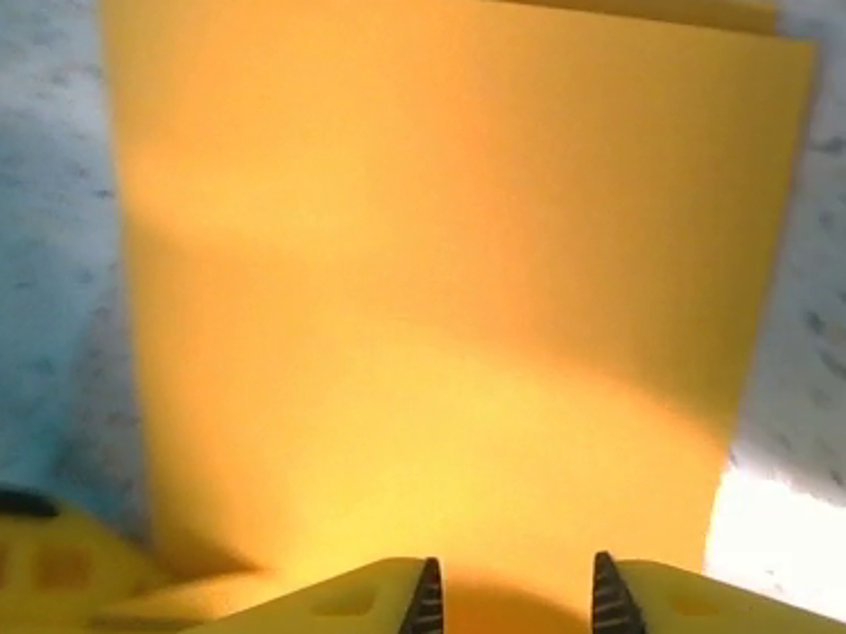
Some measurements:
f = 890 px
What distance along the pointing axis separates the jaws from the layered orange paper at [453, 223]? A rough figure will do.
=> 37 millimeters
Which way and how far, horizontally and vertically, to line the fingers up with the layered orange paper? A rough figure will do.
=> left by 8 millimeters, up by 27 millimeters
